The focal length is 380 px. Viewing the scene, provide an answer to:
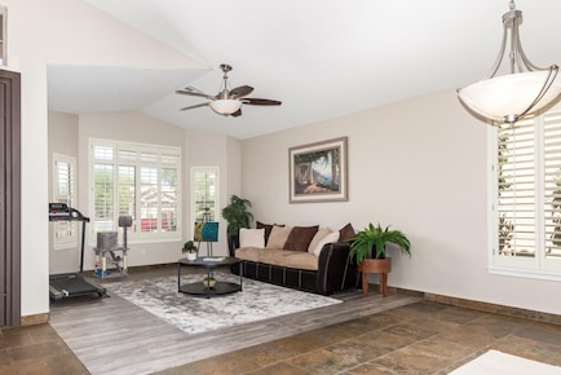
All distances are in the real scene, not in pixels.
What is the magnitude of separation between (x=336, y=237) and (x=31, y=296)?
4.16m

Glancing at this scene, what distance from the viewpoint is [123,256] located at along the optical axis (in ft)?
23.9

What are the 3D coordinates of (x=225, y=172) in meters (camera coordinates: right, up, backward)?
(-1.30, 0.33, -8.85)

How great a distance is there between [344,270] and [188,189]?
14.5 ft

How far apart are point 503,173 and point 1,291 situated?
589 cm

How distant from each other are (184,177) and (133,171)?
1175 millimetres

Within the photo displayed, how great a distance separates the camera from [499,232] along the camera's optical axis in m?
4.88

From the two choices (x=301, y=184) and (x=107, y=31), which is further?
(x=301, y=184)

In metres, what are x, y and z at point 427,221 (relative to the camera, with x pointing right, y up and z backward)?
(2.07, -0.50, -5.58)

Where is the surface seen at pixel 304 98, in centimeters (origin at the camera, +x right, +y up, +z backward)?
(37, 144, -640)

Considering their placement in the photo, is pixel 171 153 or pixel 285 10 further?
pixel 171 153

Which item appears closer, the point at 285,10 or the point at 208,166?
the point at 285,10

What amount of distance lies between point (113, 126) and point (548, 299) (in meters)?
7.66

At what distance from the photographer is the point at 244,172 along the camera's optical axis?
9.09 meters

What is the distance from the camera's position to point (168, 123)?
854 cm

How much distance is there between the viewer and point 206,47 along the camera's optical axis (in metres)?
5.21

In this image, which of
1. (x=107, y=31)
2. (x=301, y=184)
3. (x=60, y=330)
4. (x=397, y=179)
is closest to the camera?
(x=60, y=330)

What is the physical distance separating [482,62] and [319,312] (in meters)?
3.49

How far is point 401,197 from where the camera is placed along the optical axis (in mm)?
5911

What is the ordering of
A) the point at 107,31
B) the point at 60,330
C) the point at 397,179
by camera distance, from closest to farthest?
the point at 60,330 < the point at 107,31 < the point at 397,179

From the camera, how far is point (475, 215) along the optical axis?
5088 mm

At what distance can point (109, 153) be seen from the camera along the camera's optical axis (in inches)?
301

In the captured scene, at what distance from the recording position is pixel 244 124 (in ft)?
26.3
